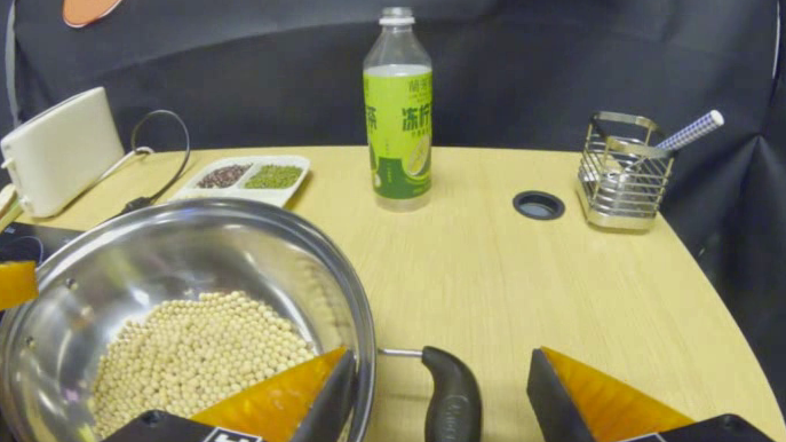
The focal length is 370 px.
The estimated width of the green bottle at (398,62) is 58 mm.
In this image, the depth of the pot at (184,249) is roughly 230 mm.
